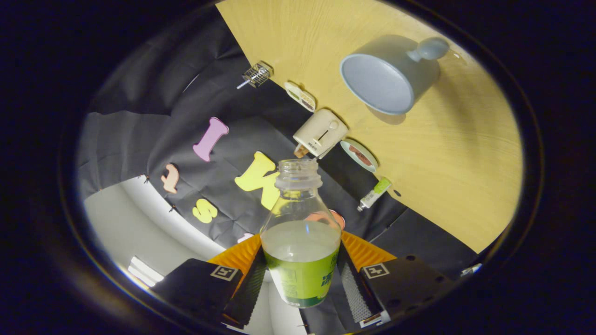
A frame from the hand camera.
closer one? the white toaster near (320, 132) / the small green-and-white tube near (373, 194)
The white toaster
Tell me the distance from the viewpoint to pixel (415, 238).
63.9 centimetres
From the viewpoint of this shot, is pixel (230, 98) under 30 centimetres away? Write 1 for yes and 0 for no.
0
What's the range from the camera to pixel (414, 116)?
20.3 centimetres
